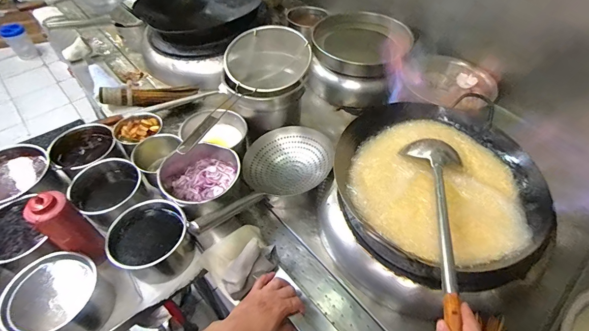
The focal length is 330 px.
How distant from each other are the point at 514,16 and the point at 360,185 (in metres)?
0.84

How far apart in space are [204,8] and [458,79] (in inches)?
39.21

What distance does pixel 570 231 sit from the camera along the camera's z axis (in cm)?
84.4

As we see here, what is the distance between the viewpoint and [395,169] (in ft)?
2.42

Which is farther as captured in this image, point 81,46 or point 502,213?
point 81,46

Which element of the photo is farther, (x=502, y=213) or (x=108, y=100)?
(x=108, y=100)

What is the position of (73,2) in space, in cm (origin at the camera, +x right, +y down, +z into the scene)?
(-104.8, -77.7, 161.8)

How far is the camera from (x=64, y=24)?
1.41m

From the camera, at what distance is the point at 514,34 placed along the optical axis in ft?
3.49

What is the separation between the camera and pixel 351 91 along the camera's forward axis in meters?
1.13

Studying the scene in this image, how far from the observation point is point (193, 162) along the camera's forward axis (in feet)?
2.79

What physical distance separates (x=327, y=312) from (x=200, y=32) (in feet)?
3.25

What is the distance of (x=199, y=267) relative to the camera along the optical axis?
0.76 m

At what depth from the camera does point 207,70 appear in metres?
1.19

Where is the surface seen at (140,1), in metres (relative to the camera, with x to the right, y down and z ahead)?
(-0.564, -0.604, 1.243)

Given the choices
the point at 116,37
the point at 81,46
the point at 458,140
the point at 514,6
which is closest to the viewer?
the point at 458,140

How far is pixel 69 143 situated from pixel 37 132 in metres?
1.87

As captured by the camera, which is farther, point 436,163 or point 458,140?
point 458,140

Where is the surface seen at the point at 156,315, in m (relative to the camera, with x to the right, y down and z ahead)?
(-0.530, 0.582, 1.299)

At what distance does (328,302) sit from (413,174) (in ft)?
1.10

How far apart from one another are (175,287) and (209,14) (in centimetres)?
106.2

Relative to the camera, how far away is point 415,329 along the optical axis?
0.67 metres

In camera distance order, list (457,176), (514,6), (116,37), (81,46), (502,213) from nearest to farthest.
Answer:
(502,213), (457,176), (514,6), (81,46), (116,37)
